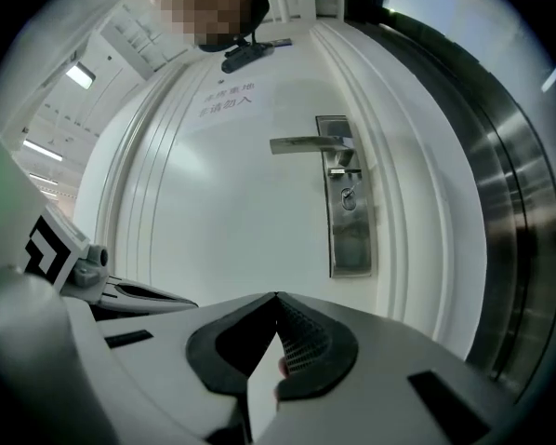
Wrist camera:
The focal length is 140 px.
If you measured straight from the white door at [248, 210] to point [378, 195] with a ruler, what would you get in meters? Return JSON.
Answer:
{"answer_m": 0.226}
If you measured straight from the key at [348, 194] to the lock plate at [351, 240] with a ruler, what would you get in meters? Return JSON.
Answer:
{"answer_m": 0.074}
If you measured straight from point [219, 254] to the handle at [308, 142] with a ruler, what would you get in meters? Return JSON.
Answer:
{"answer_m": 0.236}
